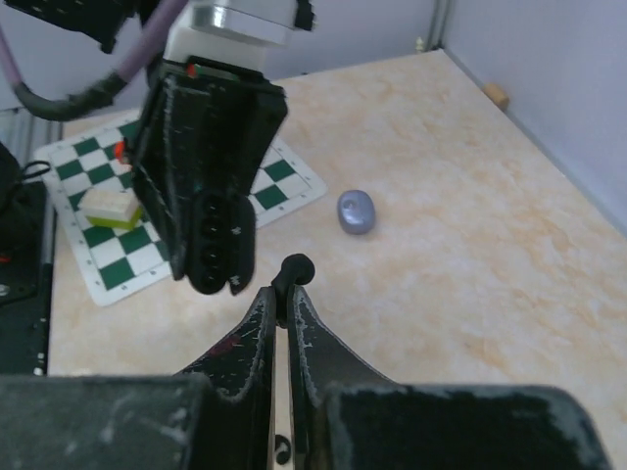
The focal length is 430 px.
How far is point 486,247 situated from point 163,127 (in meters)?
0.431

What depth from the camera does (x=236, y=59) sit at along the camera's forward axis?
24.5cm

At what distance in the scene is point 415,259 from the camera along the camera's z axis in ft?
1.738

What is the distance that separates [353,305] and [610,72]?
444 millimetres

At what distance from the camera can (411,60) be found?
2.662ft

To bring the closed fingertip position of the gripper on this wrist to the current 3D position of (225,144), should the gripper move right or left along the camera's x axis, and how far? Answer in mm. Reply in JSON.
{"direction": "left", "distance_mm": 48}

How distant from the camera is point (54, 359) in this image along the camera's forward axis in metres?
0.445

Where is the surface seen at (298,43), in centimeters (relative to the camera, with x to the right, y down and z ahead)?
(-3.0, -36.2, 80.0)

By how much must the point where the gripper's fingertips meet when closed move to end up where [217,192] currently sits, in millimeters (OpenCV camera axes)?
(-51, -49, 119)

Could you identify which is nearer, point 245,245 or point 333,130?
point 245,245

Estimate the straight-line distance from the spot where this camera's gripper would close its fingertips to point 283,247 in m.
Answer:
0.391

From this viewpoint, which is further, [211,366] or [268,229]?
[268,229]

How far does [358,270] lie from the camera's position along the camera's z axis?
0.519m

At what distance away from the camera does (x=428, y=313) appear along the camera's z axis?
1.590 feet

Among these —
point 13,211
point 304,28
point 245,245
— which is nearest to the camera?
point 304,28

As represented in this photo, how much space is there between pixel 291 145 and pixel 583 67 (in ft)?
1.369

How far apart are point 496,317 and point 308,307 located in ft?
1.389

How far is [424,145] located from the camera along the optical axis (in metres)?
0.660

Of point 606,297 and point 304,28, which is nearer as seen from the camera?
point 304,28

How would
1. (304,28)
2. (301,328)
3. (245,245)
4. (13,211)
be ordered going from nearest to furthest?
(301,328) → (304,28) → (245,245) → (13,211)

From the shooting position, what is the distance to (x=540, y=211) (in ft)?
1.902

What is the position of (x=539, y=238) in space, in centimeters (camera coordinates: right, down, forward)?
(28.8, 0.4, 55.2)

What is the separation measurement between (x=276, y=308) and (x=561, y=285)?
1.607 feet

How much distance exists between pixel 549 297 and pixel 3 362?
24.21 inches

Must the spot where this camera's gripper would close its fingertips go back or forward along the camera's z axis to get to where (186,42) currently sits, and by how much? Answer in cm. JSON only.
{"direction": "forward", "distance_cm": 7.8}

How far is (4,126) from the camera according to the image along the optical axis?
0.679 meters

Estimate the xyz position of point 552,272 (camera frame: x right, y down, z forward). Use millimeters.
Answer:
(287, 46, 520)
